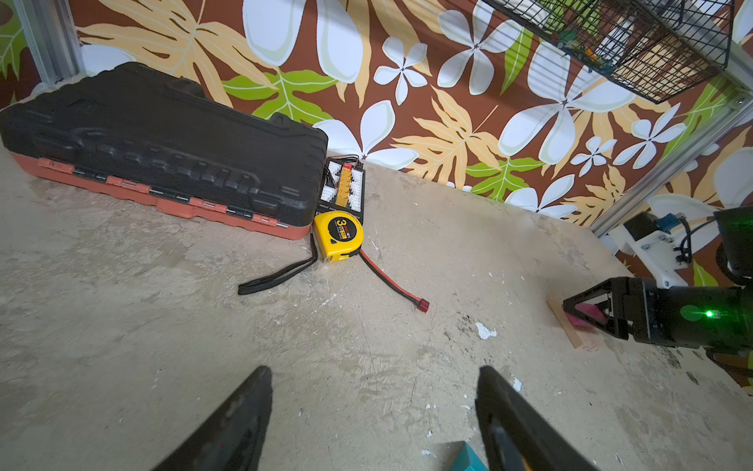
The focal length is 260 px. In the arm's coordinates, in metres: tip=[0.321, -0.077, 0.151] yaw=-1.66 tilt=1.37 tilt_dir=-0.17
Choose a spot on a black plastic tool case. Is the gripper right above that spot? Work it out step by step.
Black plastic tool case: at (129, 134)
Where the gripper would land: below the picture
Gap right in the picture ≈ -0.216 m
Gap up in the picture ≈ 0.209 m
Picture right, in the arm's axes = (cos(yaw), sin(yaw)) = (cos(-1.66), sin(-1.66)) = (-0.089, -0.996)
Picture up, in the arm's axes = (-sin(yaw), cos(yaw)) = (0.996, -0.089)
Move = gap right × picture right + gap up × picture up = -0.216 × (-0.089, -0.996) + 0.209 × (0.996, -0.089) = (0.227, 0.197) m
Target = tip + move = (0.321, -0.077) + (0.227, 0.197) = (0.548, 0.120) m
Length of the move = √(0.227² + 0.197²) = 0.301 m
Lined up (within 0.02 m)? 0.301 ≥ 0.02, so no
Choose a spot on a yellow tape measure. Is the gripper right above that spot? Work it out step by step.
Yellow tape measure: at (338, 231)
Where the gripper would land: below the picture
Gap right in the picture ≈ -0.001 m
Gap up in the picture ≈ 0.204 m
Picture right, in the arm's axes = (cos(yaw), sin(yaw)) = (cos(-1.66), sin(-1.66)) = (-0.089, -0.996)
Picture up, in the arm's axes = (-sin(yaw), cos(yaw)) = (0.996, -0.089)
Move = gap right × picture right + gap up × picture up = -0.001 × (-0.089, -0.996) + 0.204 × (0.996, -0.089) = (0.203, -0.017) m
Target = tip + move = (0.321, -0.077) + (0.203, -0.017) = (0.524, -0.094) m
Length of the move = √(0.203² + (-0.017)²) = 0.204 m
Lined up (within 0.02 m)? 0.204 ≥ 0.02, so no
